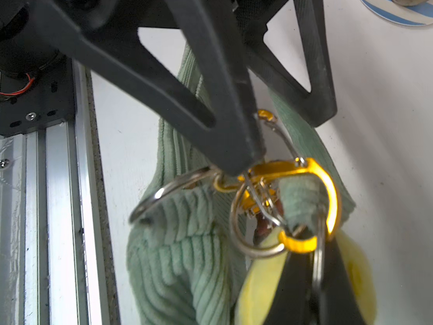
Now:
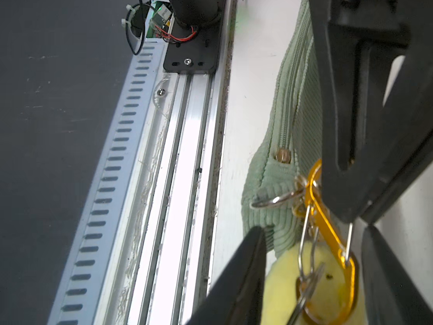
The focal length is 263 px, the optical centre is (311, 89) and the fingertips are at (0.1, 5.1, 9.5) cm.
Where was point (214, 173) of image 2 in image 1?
[102, 227]
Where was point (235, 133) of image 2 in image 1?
[116, 175]
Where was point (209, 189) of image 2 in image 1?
[99, 246]
